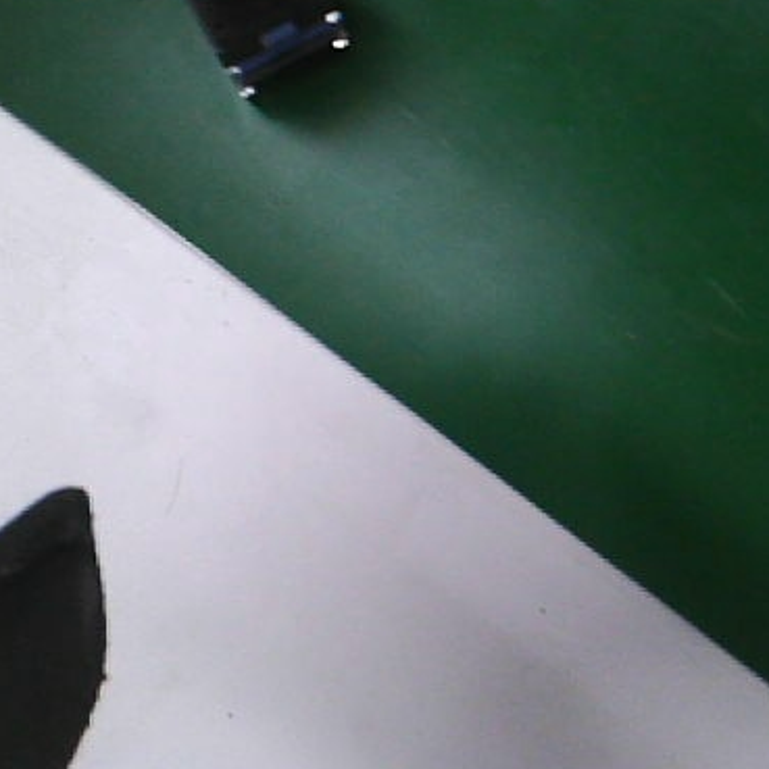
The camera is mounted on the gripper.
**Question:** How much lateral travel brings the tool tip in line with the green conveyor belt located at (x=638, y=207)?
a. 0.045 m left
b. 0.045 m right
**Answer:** b. 0.045 m right

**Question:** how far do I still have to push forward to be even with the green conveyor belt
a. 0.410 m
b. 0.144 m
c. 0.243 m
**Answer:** b. 0.144 m

